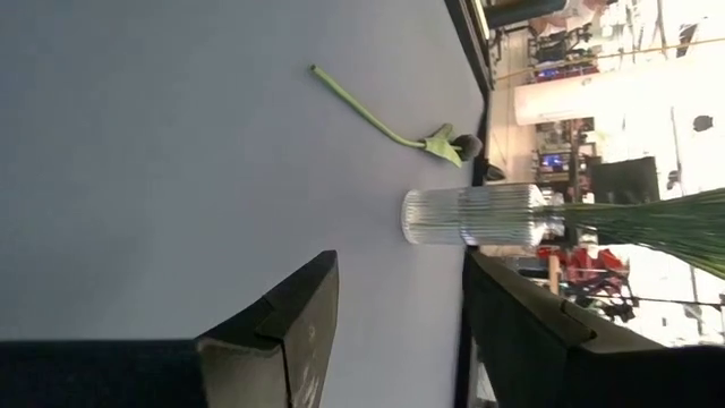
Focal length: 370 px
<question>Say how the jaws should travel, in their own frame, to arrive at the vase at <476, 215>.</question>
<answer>The fingertips will meet the vase at <476, 215> after a gripper-frame move of 8.3cm to the right, 6.3cm down and 19.5cm forward.</answer>
